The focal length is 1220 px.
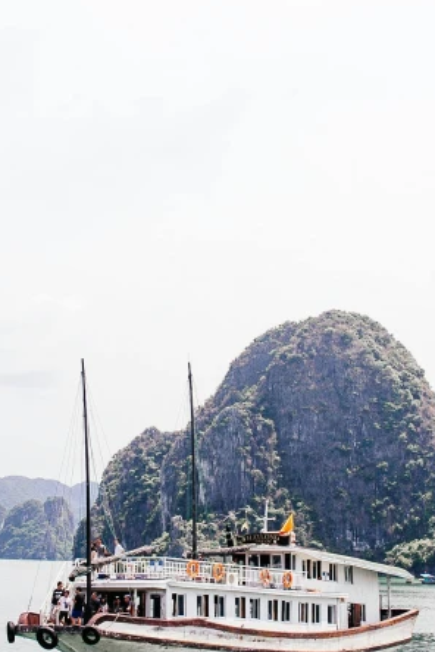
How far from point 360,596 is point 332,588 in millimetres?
2197

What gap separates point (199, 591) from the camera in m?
42.8

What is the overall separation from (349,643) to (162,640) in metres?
10.3

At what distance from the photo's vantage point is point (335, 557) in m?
49.1

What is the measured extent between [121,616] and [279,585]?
8.40m

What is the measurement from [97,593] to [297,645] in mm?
7858

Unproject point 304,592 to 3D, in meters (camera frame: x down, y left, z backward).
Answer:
(10.04, -3.28, -46.14)

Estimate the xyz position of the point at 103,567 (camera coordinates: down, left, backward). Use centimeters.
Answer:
(875, 411, -4416)

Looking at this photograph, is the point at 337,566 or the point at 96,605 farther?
the point at 337,566

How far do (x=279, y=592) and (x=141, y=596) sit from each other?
5.77 meters

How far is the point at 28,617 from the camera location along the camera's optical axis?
39.9 meters

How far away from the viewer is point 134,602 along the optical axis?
1640 inches

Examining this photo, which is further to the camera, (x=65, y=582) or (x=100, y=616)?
(x=65, y=582)

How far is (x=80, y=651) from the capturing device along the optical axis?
39.6 m

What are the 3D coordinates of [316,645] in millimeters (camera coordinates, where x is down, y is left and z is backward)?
(11865, -3666, -45562)

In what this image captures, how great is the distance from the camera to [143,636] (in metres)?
39.7

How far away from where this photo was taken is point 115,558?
1724 inches

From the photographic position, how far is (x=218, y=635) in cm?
4159

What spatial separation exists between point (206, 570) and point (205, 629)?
3.73 m

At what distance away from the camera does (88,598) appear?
132ft
